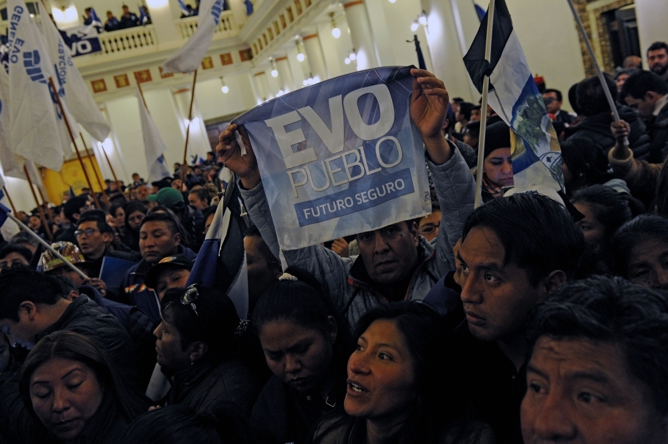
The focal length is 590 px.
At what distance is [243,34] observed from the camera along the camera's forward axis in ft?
77.6

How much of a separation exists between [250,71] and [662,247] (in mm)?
25333

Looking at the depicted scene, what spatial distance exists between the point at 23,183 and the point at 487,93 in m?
24.1

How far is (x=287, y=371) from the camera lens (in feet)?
6.28

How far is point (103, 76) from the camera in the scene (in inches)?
894

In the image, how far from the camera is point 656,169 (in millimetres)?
3236

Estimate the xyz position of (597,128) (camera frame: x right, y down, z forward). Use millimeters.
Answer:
(1653, -587, 3689)

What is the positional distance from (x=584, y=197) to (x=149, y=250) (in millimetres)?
2543

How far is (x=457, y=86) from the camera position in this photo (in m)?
10.9

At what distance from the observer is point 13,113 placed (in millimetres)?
5574

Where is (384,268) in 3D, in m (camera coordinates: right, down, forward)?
(0.19, 0.17, 2.22)

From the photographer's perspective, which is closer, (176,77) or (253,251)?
(253,251)

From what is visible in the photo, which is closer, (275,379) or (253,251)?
(275,379)

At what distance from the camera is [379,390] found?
1499mm

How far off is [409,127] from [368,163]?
0.22 meters

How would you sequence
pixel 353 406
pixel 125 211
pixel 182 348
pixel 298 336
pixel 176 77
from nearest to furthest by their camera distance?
pixel 353 406, pixel 298 336, pixel 182 348, pixel 125 211, pixel 176 77

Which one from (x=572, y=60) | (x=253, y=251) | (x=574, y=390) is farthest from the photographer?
(x=572, y=60)

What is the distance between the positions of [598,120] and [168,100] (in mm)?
21530

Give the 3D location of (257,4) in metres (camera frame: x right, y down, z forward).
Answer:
(-2.76, -7.85, 21.20)

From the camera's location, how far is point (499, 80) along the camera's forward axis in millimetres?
2408

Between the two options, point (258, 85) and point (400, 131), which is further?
point (258, 85)

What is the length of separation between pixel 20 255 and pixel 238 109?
2240 centimetres

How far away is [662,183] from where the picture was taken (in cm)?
224
